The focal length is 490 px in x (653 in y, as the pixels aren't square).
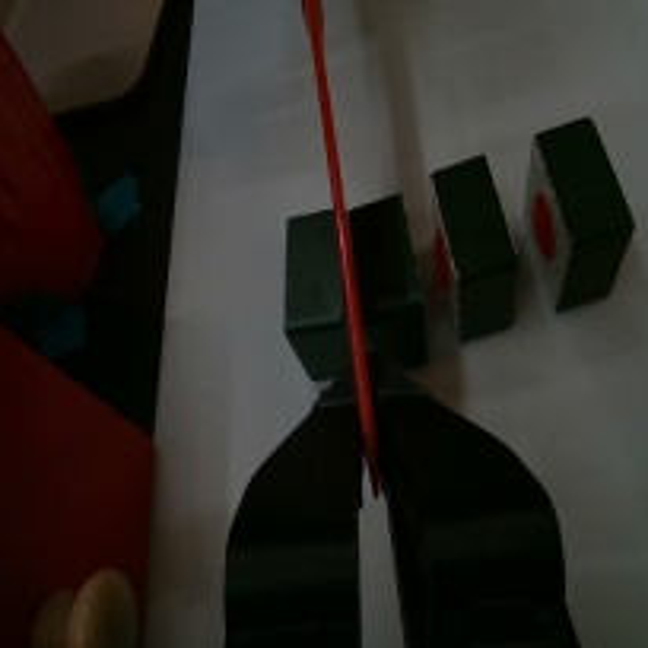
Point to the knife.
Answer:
(328,122)

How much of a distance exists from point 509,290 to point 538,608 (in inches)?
4.16

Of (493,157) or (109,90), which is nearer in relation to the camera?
(493,157)

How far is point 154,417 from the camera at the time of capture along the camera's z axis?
8.58 inches

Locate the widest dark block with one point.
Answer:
(335, 287)

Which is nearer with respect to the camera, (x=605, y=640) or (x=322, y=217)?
(x=605, y=640)

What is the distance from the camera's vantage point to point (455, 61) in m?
0.24

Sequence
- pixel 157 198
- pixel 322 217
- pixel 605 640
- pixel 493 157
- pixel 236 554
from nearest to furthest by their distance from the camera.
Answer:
pixel 236 554, pixel 605 640, pixel 322 217, pixel 493 157, pixel 157 198

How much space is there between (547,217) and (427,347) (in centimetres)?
5.5

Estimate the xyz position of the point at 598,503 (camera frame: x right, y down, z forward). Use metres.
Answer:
(0.090, 0.044, 0.155)

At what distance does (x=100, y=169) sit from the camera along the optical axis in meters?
0.29

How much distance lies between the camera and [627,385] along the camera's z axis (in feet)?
0.54

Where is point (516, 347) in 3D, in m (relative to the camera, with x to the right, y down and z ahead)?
(0.073, 0.007, 0.182)

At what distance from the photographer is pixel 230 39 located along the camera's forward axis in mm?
302

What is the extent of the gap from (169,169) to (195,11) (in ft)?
0.34

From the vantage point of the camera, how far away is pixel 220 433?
20.7 cm

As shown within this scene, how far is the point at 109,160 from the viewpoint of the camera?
0.29 meters

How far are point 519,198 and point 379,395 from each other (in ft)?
0.41

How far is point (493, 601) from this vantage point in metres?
0.07
